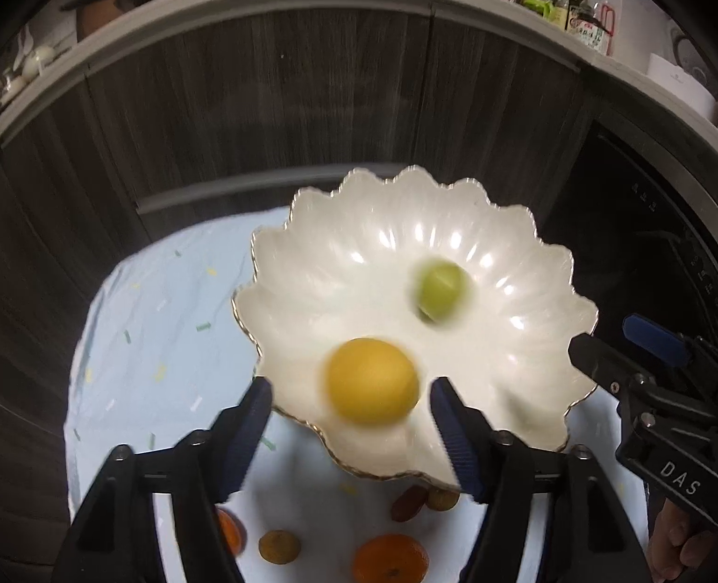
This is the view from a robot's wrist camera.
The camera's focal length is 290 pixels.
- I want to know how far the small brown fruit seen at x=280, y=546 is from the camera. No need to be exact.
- 12 centimeters
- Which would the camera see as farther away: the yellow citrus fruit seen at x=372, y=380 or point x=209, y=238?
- point x=209, y=238
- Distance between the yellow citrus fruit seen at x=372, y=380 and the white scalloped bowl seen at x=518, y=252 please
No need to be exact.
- 20 centimeters
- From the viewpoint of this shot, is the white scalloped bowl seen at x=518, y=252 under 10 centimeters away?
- nope
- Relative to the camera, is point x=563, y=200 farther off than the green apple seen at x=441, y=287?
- yep
